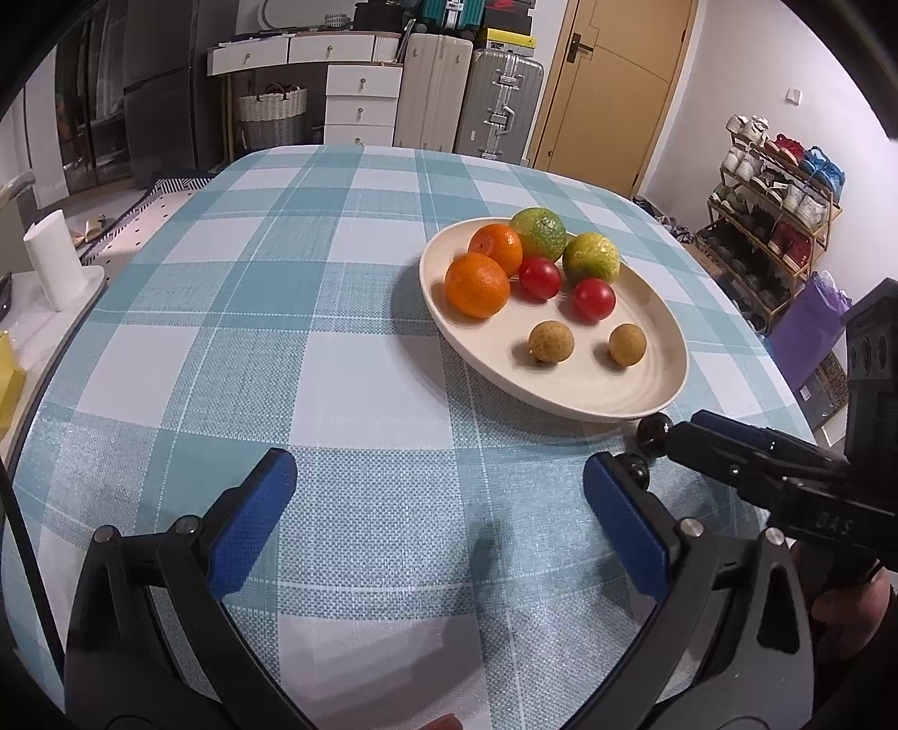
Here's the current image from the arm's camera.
Q1. Exceeds 8 centimeters in width: the red tomato near (x=540, y=277)? Write 1 for yes and 0 for no.
A1. 0

Q2. Who's farther from the camera here, the blue-and-white checked cloth near (x=438, y=566) or the red tomato near (x=540, y=277)?
A2. red tomato

Q3. What distance separates the cream plate near (x=584, y=388) from the camera in centimeters? Roughly is fine.
A3. 21

